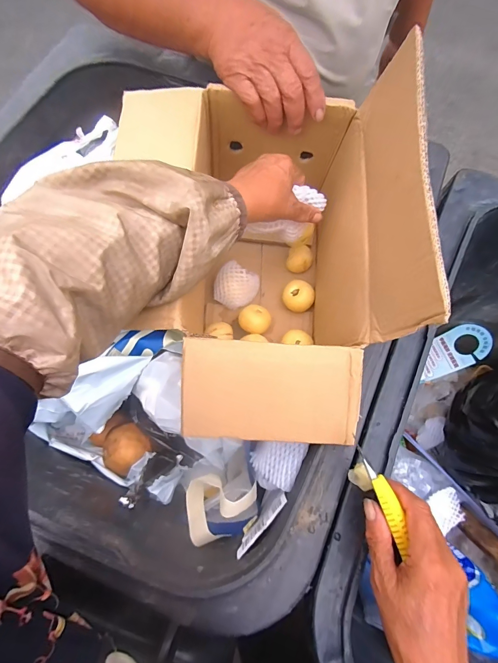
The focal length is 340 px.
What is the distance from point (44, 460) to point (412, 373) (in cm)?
47.6

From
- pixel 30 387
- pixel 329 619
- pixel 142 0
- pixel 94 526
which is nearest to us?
pixel 30 387

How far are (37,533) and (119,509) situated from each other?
3.93 inches

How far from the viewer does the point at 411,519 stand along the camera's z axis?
27.1 cm

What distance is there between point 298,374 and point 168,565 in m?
0.224

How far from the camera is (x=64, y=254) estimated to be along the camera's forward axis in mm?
217

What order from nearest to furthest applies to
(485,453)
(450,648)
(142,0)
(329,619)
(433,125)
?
(450,648) < (329,619) < (142,0) < (485,453) < (433,125)

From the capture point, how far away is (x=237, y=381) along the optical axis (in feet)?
1.065

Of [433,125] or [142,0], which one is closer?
[142,0]

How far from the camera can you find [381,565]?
0.874ft

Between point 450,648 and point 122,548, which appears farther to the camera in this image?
point 122,548

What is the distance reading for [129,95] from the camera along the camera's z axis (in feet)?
1.243

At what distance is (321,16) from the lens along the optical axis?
0.428 meters

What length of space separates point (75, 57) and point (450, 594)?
76.7 centimetres

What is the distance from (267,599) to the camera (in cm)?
30.2

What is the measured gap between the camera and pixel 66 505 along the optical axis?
353mm

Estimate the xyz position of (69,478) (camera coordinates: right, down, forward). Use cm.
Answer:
(-22.4, 18.4, 42.3)

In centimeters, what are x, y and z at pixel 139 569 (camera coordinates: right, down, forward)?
(-9.9, 21.7, 30.8)

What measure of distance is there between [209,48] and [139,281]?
12.17 inches

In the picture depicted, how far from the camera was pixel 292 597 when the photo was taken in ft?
0.999

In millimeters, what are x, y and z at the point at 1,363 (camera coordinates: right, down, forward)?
(-136, 18, 186)

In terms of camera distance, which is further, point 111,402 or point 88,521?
point 111,402

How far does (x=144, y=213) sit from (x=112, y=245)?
0.048 metres
